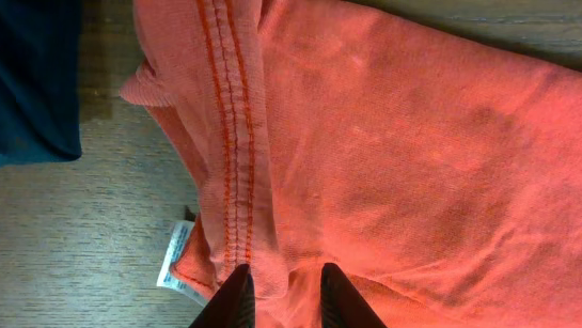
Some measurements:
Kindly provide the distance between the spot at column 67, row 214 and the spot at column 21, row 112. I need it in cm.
roughly 6.4 centimetres
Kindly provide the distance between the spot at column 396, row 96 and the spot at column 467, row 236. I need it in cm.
roughly 6.8 centimetres
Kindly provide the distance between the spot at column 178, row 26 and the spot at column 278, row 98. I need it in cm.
roughly 4.2 centimetres
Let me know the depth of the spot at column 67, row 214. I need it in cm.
roughly 15.6 centimetres
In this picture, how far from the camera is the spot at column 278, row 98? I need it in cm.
roughly 12.9 centimetres
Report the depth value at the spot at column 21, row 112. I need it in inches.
roughly 4.3 inches
